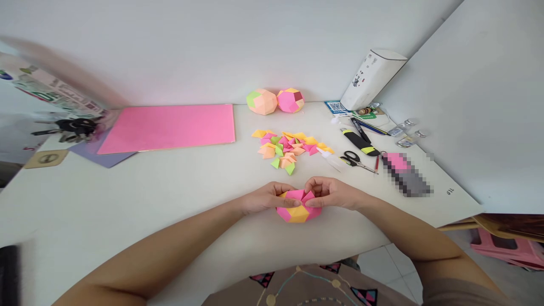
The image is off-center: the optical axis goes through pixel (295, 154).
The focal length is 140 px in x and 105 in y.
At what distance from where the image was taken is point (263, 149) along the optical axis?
0.36 meters

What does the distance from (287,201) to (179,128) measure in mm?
435

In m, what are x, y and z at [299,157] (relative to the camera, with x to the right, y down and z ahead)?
(0.012, 0.011, 0.376)

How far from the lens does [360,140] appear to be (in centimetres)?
43.3

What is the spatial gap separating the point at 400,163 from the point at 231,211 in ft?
1.47

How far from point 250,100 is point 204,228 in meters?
0.41

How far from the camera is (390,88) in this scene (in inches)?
19.75

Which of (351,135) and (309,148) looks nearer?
(309,148)

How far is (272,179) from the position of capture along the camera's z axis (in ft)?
1.08

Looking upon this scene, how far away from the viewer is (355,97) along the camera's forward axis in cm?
47.0

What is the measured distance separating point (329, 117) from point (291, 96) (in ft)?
0.54

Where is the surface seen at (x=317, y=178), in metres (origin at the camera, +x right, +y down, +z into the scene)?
(0.043, 0.061, 0.268)

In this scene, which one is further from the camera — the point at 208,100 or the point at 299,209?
the point at 208,100

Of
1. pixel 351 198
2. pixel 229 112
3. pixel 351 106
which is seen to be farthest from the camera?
pixel 351 106

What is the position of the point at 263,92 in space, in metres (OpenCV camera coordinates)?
(-0.093, -0.238, 0.389)

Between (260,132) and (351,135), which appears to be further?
(351,135)

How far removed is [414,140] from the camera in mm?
431

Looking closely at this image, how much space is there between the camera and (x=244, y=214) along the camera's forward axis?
25.6 cm

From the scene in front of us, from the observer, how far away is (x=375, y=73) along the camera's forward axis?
0.38 meters

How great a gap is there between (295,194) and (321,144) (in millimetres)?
209

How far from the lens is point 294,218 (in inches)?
9.51

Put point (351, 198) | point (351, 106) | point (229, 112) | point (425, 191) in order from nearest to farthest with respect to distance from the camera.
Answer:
point (351, 198)
point (425, 191)
point (229, 112)
point (351, 106)

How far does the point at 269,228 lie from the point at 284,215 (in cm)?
4.2
